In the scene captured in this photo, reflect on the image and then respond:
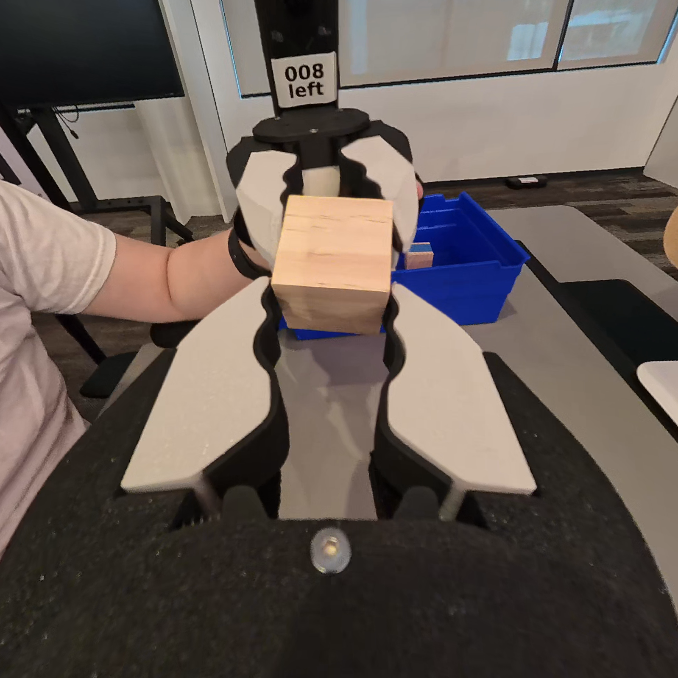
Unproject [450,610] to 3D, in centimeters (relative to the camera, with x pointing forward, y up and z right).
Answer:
(4.7, -3.4, 1.4)

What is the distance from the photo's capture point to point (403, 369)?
0.087m

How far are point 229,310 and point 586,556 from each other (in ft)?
0.316

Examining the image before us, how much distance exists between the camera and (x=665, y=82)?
236.1 cm

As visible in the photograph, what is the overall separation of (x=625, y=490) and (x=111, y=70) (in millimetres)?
1832

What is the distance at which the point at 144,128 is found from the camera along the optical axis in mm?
2158

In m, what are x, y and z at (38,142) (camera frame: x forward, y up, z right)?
(2.066, 1.277, -1.946)

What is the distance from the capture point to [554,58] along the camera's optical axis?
7.501 ft

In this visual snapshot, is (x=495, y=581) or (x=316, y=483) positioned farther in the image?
(x=316, y=483)

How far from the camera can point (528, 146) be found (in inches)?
103.21

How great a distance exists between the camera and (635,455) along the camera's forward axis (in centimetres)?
31.8

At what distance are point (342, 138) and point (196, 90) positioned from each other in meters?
2.622

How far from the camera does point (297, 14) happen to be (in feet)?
0.552

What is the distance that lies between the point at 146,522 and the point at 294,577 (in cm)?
2.6

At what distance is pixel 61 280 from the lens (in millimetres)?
366

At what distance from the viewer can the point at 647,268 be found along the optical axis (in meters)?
0.519

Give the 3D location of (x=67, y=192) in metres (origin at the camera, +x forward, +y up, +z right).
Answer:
(2.429, 1.110, -2.039)

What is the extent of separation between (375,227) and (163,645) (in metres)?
0.111

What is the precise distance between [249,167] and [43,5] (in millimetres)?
1691

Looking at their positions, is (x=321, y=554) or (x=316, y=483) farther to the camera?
(x=316, y=483)
